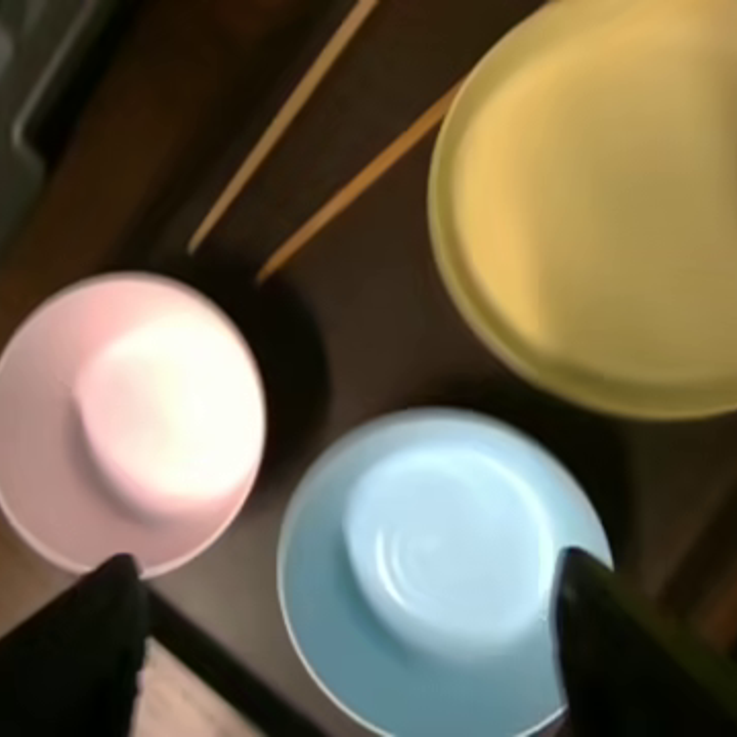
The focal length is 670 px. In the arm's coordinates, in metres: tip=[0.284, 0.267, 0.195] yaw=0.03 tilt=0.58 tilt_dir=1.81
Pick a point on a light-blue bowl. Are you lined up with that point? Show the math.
Light-blue bowl: pixel (439, 510)
Going straight down, the gripper lands at: (399, 510)
Gap right in the image ≈ 0.017 m
Gap up in the image ≈ 0.000 m
Image right, in the arm's axes = (cos(yaw), sin(yaw)) = (cos(0.03), sin(0.03)) = (1.000, 0.030)
Image up, in the arm's axes = (-sin(yaw), cos(yaw)) = (-0.030, 1.000)
Move = gap right * image right + gap up * image up = 0.017 * (1.000, 0.030) + 0.000 * (-0.030, 1.000) = (0.017, 0.001) m
Target = tip + move = (0.284, 0.267) + (0.017, 0.001) = (0.301, 0.268) m
Length of the move = sqrt(0.017^2 + 0.001^2) = 0.017 m
Lined up (within 0.02 m)? 0.017 < 0.02, so yes
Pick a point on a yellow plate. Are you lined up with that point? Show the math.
Yellow plate: pixel (672, 181)
Going straight down, the gripper lands at: (399, 510)
Gap right in the image ≈ 0.119 m
Gap up in the image ≈ 0.142 m
Image right, in the arm's axes = (cos(yaw), sin(yaw)) = (cos(0.03), sin(0.03)) = (1.000, 0.030)
Image up, in the arm's axes = (-sin(yaw), cos(yaw)) = (-0.030, 1.000)
Move = gap right * image right + gap up * image up = 0.119 * (1.000, 0.030) + 0.142 * (-0.030, 1.000) = (0.115, 0.146) m
Target = tip + move = (0.284, 0.267) + (0.115, 0.146) = (0.399, 0.413) m
Length of the move = sqrt(0.115^2 + 0.146^2) = 0.186 m
Lined up (within 0.02 m)? 0.186 >= 0.02, so no
